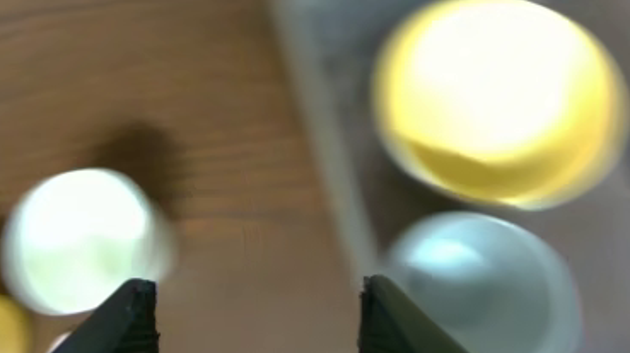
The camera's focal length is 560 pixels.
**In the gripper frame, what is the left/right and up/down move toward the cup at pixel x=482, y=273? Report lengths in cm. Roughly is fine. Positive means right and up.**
(14, -16)

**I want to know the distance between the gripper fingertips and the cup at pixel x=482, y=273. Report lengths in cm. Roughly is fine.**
28

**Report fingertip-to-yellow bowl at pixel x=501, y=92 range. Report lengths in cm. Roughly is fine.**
29

